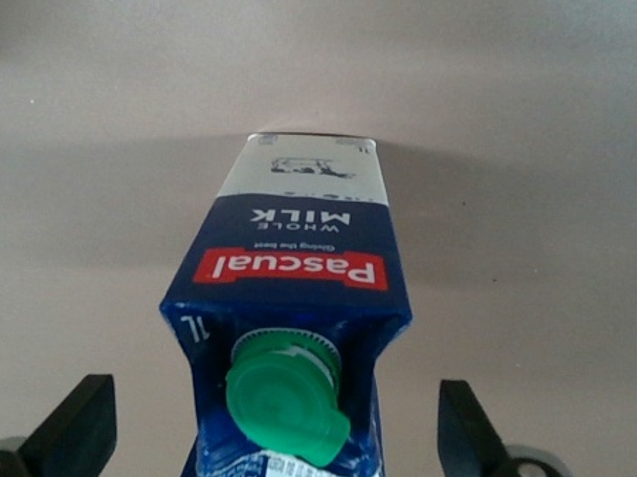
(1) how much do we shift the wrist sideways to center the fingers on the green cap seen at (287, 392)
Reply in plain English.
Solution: Lining my fingers up with the green cap seen at (287, 392) takes a sideways move of 0.4 cm right.
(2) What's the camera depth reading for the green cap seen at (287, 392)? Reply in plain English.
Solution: The scene depth at the green cap seen at (287, 392) is 13.5 cm.
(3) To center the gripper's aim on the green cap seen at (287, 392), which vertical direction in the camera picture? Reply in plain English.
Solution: In my own camera frame, to point at the green cap seen at (287, 392) I have to go up.
